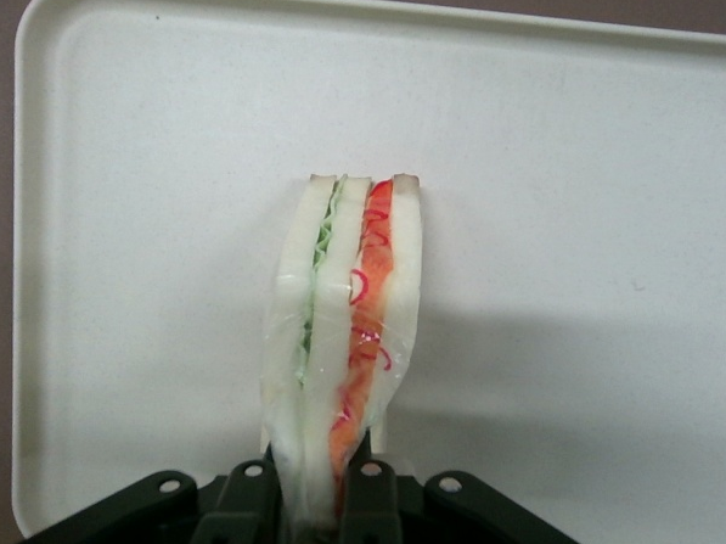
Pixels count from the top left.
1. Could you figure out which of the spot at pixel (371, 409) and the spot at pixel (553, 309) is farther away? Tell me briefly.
Looks like the spot at pixel (553, 309).
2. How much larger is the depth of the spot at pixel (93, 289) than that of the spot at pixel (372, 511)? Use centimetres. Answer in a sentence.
It's 12.2 centimetres deeper.
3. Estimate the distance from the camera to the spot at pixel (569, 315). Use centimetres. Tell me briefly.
21.7 centimetres or so.
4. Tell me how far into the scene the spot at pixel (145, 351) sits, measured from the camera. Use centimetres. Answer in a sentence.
Its depth is about 21.9 centimetres.
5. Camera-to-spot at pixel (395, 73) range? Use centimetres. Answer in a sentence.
I'd estimate 20.8 centimetres.
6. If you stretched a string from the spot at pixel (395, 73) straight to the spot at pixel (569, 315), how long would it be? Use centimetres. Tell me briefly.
Approximately 13.4 centimetres.
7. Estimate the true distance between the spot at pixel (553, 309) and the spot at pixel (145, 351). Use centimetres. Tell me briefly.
About 19.1 centimetres.
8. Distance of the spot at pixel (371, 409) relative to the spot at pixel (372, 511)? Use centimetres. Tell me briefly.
Around 3.6 centimetres.
